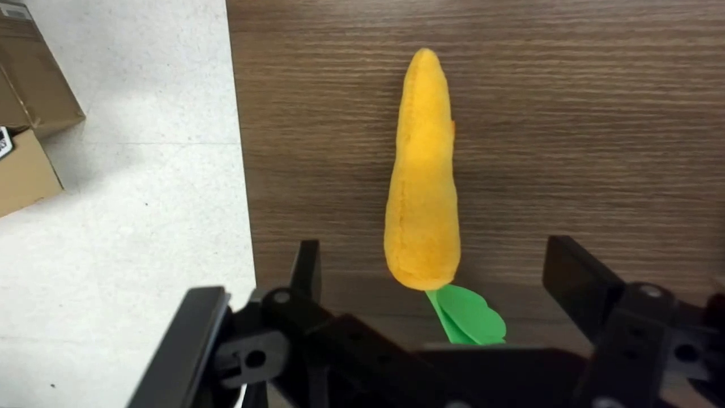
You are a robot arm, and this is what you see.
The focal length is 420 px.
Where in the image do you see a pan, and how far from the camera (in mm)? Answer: not in the image
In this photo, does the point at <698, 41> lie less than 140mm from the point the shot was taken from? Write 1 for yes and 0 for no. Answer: 0
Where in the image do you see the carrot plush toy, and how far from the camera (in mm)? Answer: <424, 186>, 183mm
